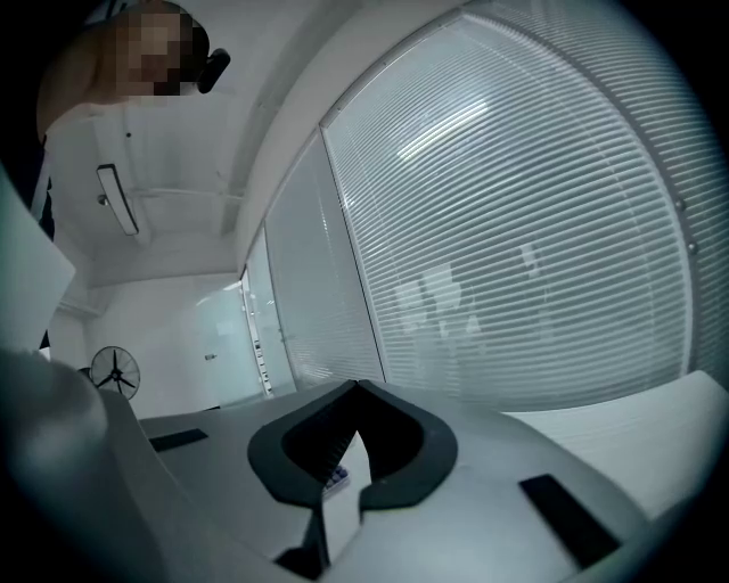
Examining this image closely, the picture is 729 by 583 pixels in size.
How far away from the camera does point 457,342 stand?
0.489 m

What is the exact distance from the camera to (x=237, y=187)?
1.930 metres

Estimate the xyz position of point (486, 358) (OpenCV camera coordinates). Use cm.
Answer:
(36.0, 19.1, 42.8)

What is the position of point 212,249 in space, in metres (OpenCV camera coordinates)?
(-2.757, -0.790, 2.458)

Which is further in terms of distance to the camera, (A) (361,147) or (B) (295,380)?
(B) (295,380)

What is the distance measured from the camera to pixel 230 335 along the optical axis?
7.793ft

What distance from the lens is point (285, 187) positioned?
1136 millimetres

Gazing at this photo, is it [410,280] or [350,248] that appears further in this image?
[350,248]

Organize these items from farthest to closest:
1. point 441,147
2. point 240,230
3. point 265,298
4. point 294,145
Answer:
1. point 240,230
2. point 265,298
3. point 294,145
4. point 441,147

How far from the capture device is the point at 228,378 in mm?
2144

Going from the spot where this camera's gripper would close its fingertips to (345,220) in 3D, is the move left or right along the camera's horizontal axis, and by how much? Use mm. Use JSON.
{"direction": "left", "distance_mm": 82}

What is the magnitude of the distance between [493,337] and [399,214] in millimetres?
498

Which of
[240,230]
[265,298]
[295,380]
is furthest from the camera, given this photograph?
[240,230]

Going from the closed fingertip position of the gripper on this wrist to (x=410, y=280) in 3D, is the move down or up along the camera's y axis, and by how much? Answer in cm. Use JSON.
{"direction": "up", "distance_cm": 9.7}

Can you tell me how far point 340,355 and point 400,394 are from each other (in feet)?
1.259

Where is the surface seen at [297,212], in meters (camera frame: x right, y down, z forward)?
(-0.441, -0.535, 1.027)

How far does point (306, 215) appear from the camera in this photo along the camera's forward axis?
0.959 meters

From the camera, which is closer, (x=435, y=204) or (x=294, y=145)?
(x=435, y=204)

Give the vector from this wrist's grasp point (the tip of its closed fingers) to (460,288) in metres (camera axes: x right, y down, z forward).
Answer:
(0.289, -0.067, 0.361)

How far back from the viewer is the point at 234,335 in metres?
2.418

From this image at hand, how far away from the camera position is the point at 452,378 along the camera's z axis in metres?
0.504

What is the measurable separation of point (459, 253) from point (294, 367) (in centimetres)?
144.3

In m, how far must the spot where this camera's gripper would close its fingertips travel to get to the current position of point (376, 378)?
0.714

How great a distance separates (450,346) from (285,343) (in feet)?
4.370

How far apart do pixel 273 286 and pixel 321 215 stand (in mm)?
861

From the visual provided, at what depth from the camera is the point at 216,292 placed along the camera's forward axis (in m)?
2.385

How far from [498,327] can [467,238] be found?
0.265 meters
